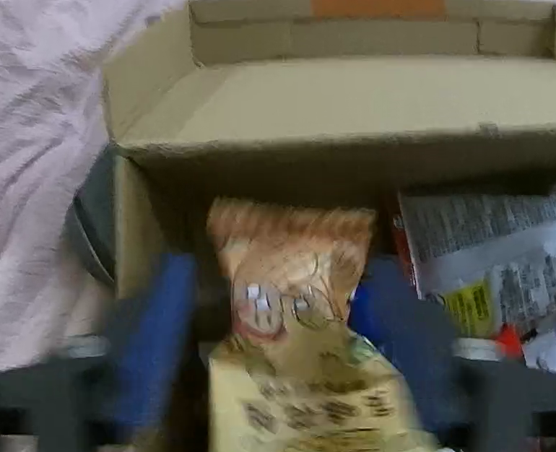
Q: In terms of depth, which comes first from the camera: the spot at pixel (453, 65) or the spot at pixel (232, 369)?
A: The spot at pixel (232, 369).
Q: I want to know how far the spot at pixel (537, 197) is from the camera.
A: About 19.2 cm.
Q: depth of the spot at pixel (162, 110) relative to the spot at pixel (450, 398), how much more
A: About 10.1 cm.
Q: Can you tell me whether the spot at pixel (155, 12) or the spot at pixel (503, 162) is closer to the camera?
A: The spot at pixel (503, 162).
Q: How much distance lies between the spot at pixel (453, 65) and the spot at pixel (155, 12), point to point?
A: About 27.0 cm.
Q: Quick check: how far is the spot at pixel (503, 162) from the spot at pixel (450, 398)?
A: About 13.7 cm.
